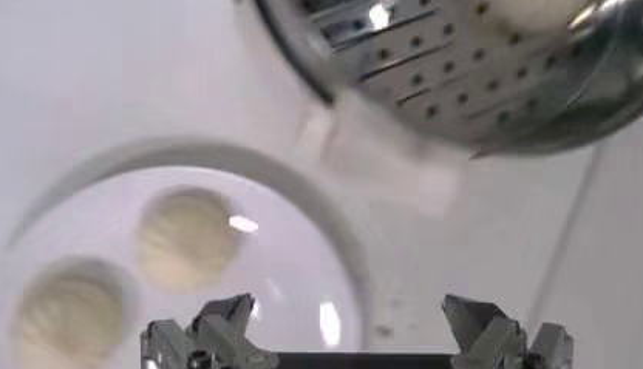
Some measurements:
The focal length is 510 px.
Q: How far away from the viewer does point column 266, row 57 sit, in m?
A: about 0.455 m
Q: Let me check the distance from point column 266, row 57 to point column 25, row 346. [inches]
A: about 11.9 in
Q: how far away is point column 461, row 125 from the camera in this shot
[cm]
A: about 34.3 cm
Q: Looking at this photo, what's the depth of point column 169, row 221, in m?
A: about 0.404 m
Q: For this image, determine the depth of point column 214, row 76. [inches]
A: about 17.5 in
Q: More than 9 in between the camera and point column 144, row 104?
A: yes
